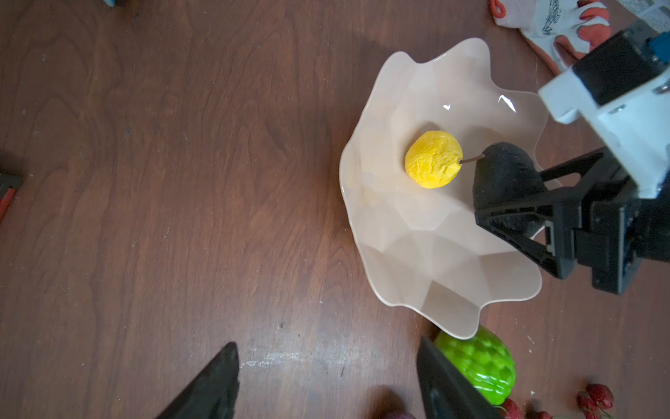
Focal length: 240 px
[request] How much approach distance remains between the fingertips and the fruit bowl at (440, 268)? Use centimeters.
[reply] 14.3 cm
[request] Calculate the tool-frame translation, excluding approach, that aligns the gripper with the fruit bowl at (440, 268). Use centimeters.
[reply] right by 12.4 cm; down by 7.7 cm
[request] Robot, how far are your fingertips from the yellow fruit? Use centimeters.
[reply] 20.0 cm
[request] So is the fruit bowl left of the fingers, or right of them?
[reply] right
